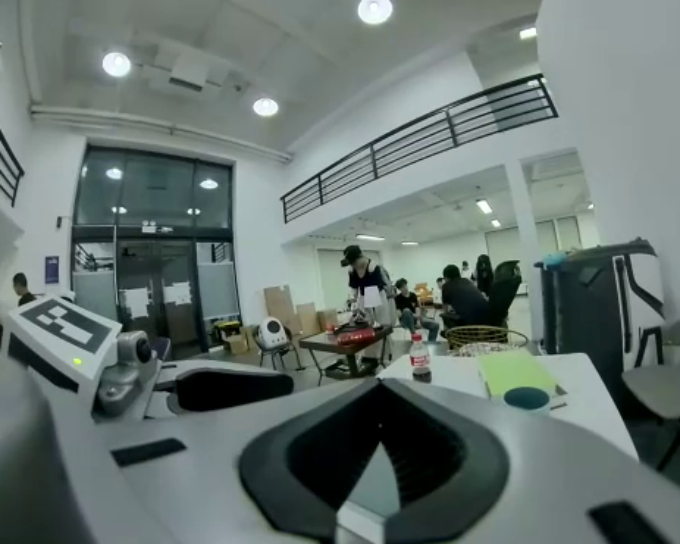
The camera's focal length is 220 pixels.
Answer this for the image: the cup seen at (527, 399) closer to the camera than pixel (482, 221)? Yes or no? Yes
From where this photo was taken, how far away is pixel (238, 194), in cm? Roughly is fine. 515
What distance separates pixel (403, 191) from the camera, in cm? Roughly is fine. 334
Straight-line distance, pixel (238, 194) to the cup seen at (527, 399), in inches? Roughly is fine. 236
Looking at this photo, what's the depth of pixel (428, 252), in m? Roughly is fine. 6.18
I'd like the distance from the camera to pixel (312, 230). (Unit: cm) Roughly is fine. 500
